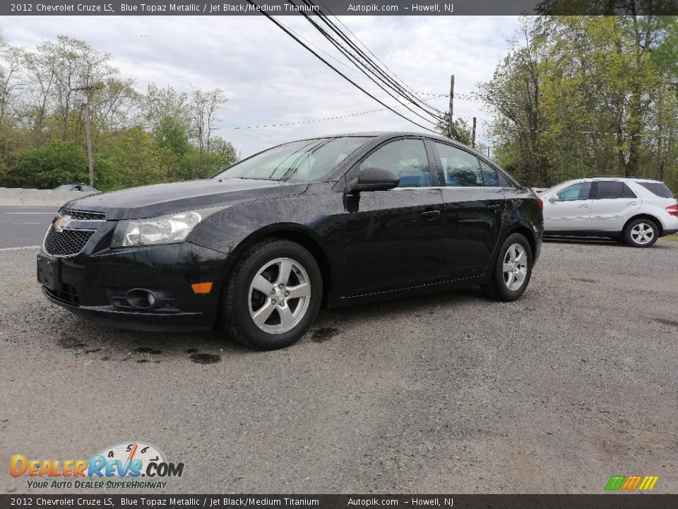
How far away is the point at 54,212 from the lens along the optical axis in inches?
738

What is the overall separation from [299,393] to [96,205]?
1.79 metres

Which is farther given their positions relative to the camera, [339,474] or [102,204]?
[102,204]

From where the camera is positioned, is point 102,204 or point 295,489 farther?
point 102,204

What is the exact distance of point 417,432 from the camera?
2389 mm

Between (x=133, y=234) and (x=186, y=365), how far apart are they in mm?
846

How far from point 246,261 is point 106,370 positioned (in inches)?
40.1

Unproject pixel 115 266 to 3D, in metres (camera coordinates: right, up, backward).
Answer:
(-1.31, -0.07, -3.01)

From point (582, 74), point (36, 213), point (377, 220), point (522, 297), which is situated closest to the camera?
point (377, 220)

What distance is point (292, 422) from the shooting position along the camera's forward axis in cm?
243

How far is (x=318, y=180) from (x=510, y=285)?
2.49 m

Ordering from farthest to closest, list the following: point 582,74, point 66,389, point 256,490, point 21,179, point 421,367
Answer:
point 21,179, point 582,74, point 421,367, point 66,389, point 256,490

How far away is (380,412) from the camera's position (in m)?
2.58

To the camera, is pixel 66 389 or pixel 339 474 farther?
pixel 66 389

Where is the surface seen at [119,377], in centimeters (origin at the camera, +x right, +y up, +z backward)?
(-123, -69, -286)

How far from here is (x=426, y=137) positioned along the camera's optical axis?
15.0 ft

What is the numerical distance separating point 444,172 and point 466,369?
1.99m

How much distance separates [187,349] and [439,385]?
1.63 meters

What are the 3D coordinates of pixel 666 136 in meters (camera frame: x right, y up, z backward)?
(20.63, 7.41, -32.22)

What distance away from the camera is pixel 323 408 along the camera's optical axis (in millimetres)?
2594

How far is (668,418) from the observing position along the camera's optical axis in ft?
8.66

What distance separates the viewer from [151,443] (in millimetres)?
2186

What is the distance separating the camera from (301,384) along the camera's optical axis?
9.49ft
